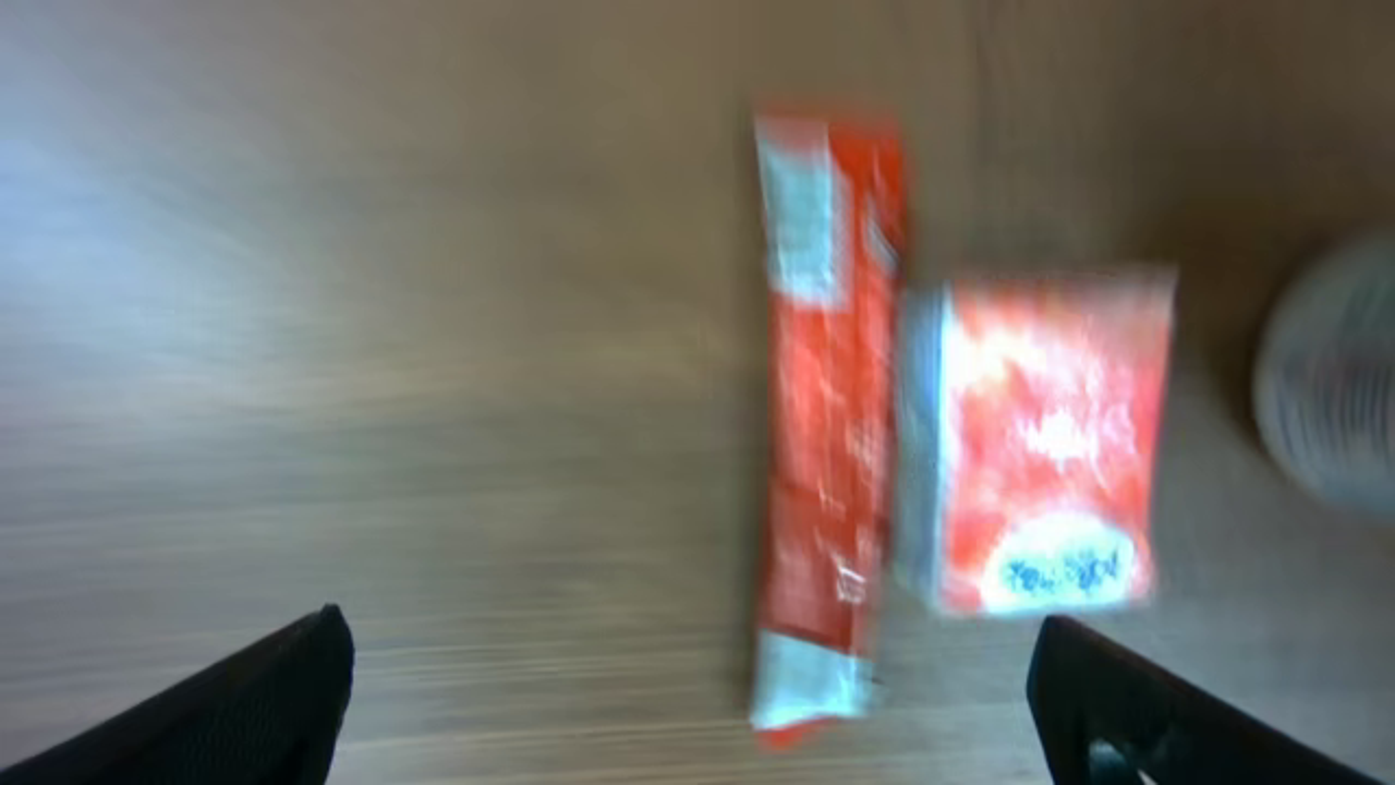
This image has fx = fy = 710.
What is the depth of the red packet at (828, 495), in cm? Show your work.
Actual size ≈ 14.7 cm
Edge pixels: (827, 718), (831, 121)
Apparent size = √((831 − 827)² + (718 − 121)²) = 597 px
Distance = focal length × actual size ÷ apparent size = 710 × 14.7 ÷ 597 = 17.5 cm
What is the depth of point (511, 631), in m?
0.18
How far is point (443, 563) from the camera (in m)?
0.17
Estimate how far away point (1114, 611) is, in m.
0.19
